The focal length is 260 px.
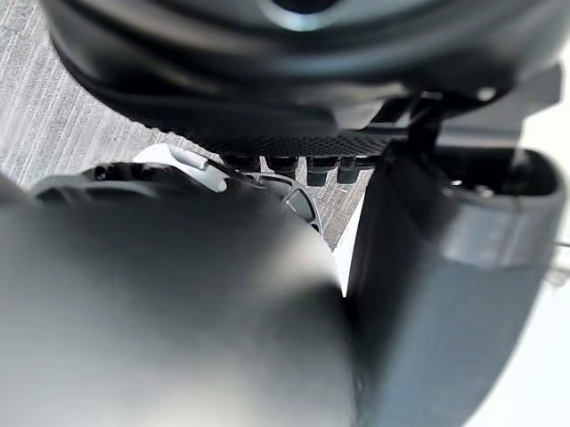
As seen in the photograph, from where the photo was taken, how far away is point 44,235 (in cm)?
5.4

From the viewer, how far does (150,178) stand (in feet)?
0.25

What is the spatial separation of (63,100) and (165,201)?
72.2cm

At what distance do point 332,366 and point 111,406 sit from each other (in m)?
0.04

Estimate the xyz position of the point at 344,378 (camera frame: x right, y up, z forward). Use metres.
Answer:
(0.011, -0.036, 0.062)

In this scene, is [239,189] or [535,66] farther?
[239,189]

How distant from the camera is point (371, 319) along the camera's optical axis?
0.06 metres

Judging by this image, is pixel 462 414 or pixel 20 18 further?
pixel 20 18

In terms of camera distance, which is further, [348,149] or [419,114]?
[348,149]

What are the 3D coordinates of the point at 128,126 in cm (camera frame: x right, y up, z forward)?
(-37.1, 22.0, 58.4)

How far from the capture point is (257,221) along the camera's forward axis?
0.08 meters

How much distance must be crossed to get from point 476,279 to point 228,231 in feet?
0.19

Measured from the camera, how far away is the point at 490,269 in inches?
1.73

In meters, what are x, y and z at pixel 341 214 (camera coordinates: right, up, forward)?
(0.112, 0.030, 0.674)

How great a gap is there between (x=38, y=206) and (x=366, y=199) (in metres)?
0.07

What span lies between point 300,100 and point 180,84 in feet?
0.08

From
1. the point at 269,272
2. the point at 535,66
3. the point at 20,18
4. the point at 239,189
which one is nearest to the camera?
the point at 535,66

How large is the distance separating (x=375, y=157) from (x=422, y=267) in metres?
0.05

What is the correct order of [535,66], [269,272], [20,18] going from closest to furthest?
[535,66], [269,272], [20,18]

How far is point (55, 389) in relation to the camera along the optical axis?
0.04 metres

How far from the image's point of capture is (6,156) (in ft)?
1.82

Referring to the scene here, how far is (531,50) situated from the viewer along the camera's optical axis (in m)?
0.04

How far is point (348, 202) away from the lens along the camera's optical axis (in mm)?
672
